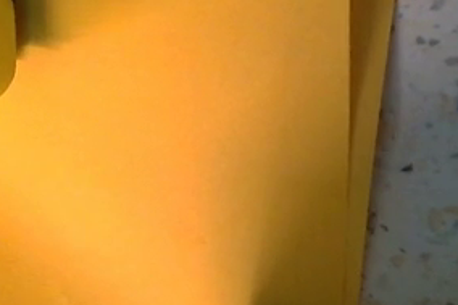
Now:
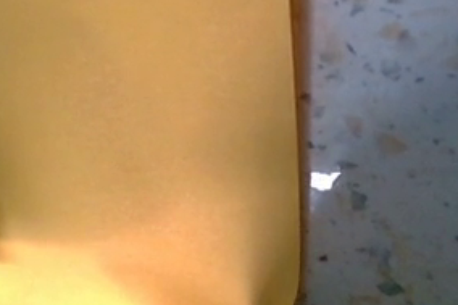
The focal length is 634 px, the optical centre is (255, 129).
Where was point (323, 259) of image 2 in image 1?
[407, 169]
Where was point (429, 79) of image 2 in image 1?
out of view
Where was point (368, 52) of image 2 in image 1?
out of view
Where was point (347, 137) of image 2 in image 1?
out of view
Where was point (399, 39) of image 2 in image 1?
out of view
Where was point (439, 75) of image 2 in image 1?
out of view
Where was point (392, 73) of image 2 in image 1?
out of view
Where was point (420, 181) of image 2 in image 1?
out of view
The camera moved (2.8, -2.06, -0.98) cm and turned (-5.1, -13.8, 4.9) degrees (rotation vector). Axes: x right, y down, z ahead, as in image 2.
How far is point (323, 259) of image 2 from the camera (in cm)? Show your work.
Match in image 1: (407, 169)
Lens distortion: small
Corrected for the turn = (407, 169) rotated by (5.1, 13.8, -4.9) degrees = (582, 92)
Disparity in x = 582 − 323 = 259 px
Pixels from centre = 582 − 255 = 327 px
Depth = (focal length × move right − pixels from centre × move ahead) / disparity = (634 × 2.8 − 327 × (-0.98)) / 259 = (1775.2 − (-320.46)) / 259 = 2095.66 / 259 = 8.1 cm
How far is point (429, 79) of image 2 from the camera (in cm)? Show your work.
Match in image 1: out of view, so can't triangulate
Depth ≈ 6.3 cm
